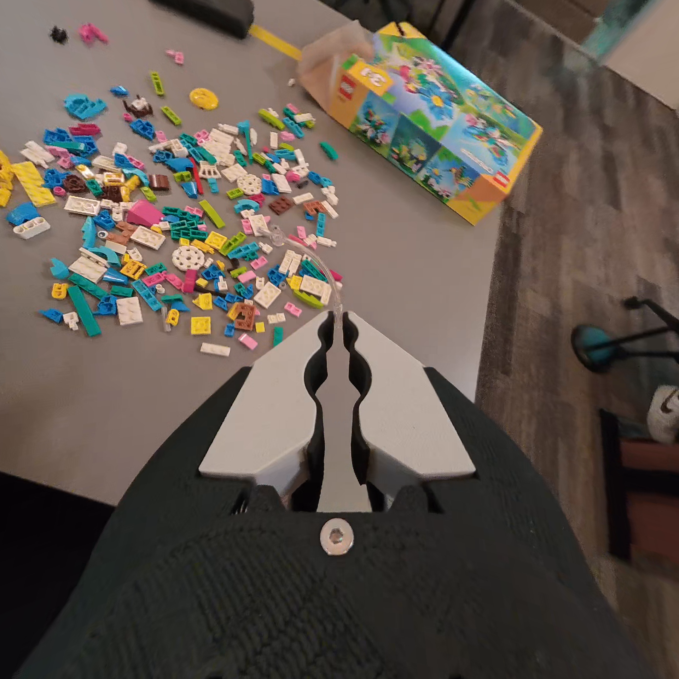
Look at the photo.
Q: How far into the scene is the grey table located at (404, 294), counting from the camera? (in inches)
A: 13.3 in
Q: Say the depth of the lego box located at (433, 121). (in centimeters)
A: 36.0 cm
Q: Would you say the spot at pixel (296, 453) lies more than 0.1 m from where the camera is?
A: no
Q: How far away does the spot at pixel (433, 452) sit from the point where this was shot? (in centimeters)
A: 6.9 cm
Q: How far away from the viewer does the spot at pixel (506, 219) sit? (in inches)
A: 61.0 in
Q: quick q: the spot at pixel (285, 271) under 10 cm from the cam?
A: no
